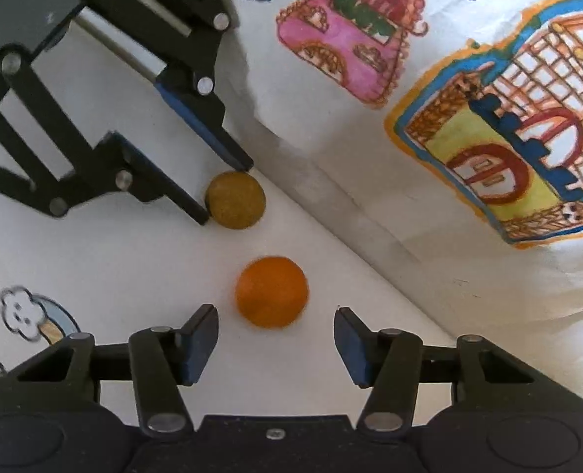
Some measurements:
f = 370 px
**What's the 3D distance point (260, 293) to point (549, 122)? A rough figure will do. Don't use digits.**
one hundred twenty-nine millimetres

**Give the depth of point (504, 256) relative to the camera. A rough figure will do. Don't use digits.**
one hundred forty-one millimetres

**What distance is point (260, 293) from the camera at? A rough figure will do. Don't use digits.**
one hundred fifty-seven millimetres

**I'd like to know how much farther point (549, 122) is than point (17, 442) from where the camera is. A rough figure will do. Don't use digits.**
fifty millimetres

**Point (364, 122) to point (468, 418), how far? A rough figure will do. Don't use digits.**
one hundred four millimetres

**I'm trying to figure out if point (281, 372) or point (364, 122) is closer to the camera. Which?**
point (364, 122)

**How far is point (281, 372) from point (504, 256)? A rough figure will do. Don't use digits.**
one hundred sixteen millimetres

